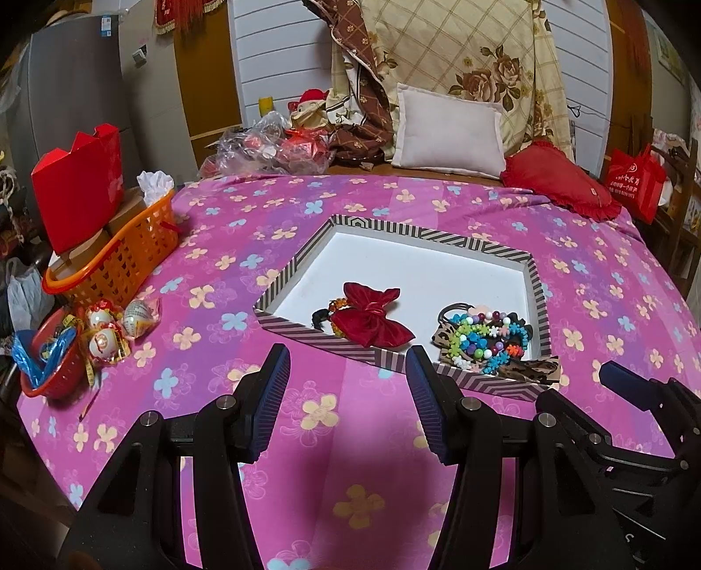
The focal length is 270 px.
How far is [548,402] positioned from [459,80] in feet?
3.65

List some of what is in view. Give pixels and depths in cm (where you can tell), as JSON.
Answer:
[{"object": "red cushion", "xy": [557, 180], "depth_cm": 58.7}, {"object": "shallow striped box", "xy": [302, 261], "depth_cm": 37.6}, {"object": "orange basket", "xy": [130, 246], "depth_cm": 35.8}, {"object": "red paper bag", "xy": [80, 184]}, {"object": "red velvet bow", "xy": [372, 314], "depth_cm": 28.1}, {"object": "red bowl", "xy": [51, 356]}]

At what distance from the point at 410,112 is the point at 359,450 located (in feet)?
3.34

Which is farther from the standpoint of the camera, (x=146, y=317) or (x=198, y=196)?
(x=198, y=196)

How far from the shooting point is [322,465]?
19.8 cm

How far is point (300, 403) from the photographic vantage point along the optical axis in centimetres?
24.5

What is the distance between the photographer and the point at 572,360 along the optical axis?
24.4cm

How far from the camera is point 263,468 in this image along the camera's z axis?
194mm

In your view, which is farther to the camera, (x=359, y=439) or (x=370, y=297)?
(x=370, y=297)

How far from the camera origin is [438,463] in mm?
191

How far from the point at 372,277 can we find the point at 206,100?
1270 millimetres

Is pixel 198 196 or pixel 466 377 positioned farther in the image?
pixel 198 196

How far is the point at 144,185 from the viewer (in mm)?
398

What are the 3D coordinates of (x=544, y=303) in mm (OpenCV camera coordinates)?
(239, 22, 271)

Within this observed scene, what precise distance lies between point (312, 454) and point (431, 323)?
19.7 cm

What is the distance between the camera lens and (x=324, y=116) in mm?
864

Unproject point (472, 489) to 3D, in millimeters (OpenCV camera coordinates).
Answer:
(28, 47, 44)

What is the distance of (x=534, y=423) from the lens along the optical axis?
0.06 meters
